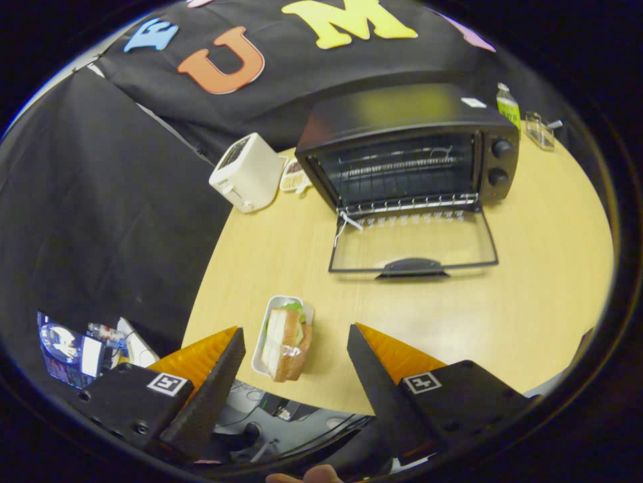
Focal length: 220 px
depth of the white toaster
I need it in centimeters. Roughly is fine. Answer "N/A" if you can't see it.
~46 cm
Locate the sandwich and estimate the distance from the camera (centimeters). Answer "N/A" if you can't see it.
(286,341), 23 cm
